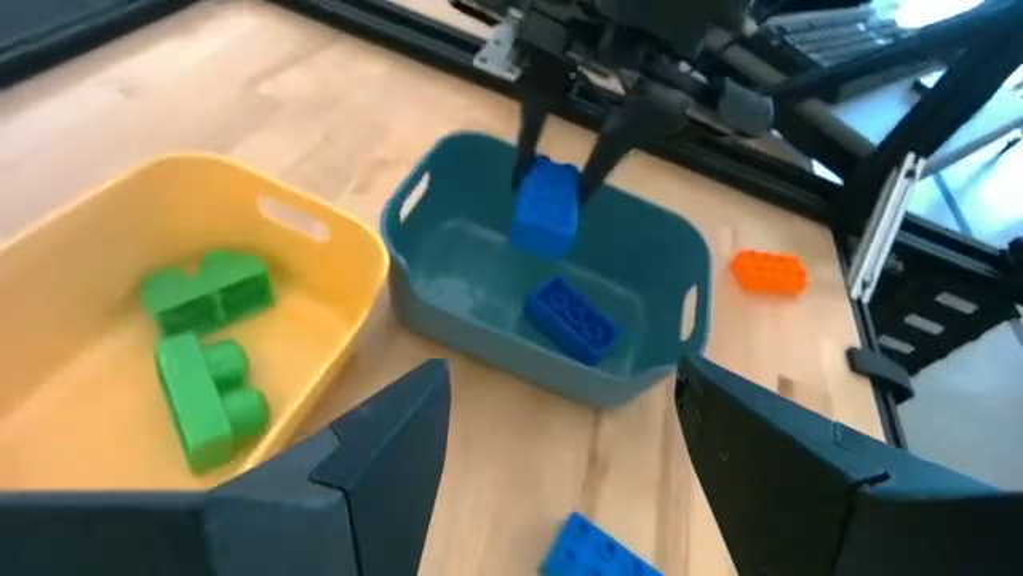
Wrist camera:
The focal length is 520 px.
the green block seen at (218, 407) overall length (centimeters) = 7
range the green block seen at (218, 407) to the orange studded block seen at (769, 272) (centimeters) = 44
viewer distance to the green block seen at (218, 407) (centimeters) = 25
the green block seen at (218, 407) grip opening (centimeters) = 4
